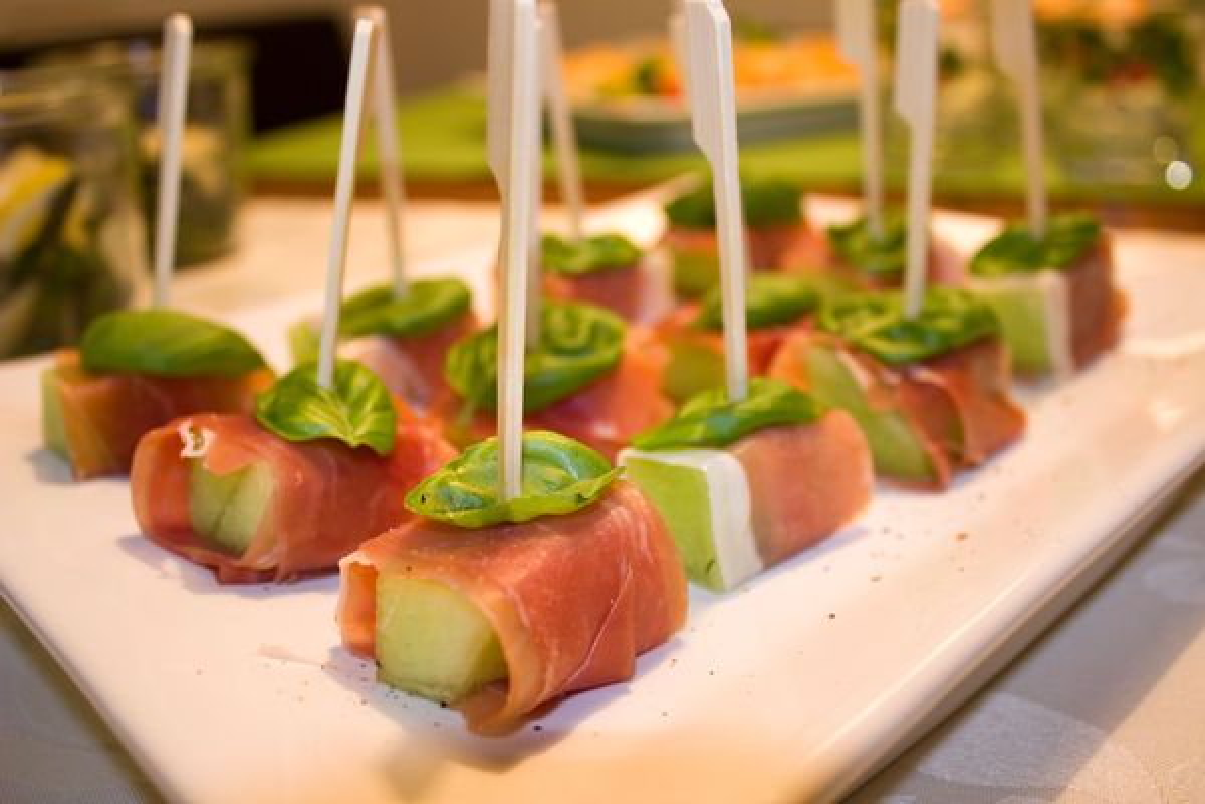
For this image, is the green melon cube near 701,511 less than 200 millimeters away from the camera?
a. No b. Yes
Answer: a
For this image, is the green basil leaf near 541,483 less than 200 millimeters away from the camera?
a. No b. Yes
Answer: a
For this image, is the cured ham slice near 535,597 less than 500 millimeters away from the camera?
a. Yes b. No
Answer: a
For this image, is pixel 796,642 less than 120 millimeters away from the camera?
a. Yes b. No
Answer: b
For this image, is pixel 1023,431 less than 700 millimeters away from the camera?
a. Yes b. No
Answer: a
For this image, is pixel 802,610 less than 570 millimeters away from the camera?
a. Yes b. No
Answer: a
